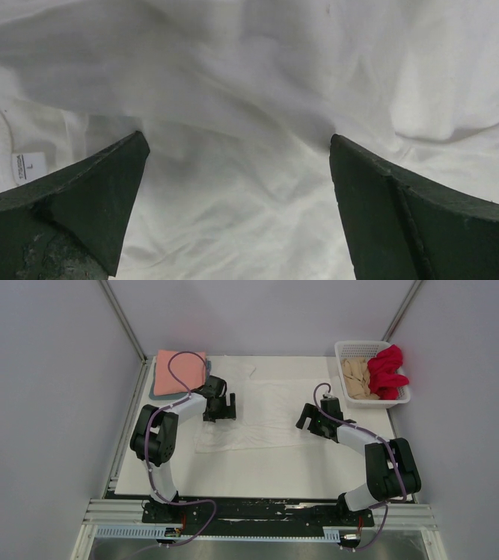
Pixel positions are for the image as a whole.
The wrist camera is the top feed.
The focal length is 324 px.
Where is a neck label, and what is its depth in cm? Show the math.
Position in the image: (29, 164)
Edges: (13, 170), (45, 164)
Size in the image = √((45 - 13)² + (170 - 164)²) = 33 px
Actual size ≈ 1.6 cm
Distance = focal length · actual size / size in the image = 324 · 1.6 / 33 = 15.7 cm
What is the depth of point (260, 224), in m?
0.175
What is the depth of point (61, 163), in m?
0.151
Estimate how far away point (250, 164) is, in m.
0.156
